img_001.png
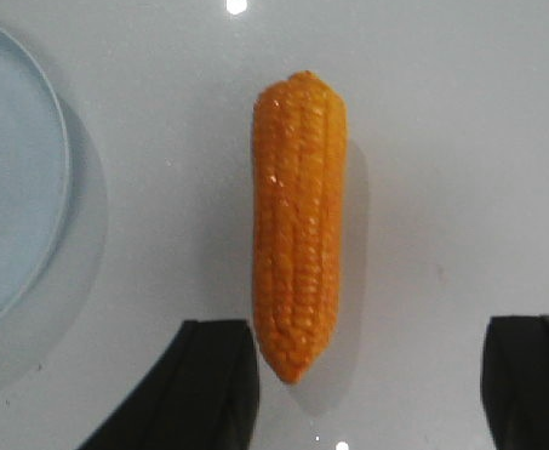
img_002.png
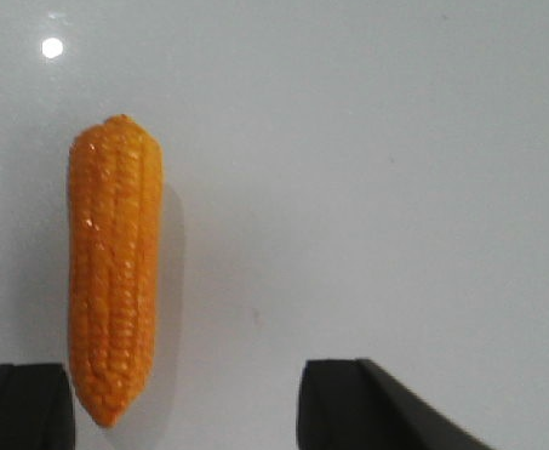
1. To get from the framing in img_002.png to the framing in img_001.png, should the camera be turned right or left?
left
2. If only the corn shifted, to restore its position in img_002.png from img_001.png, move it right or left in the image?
left
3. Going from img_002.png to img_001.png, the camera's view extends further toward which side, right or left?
left
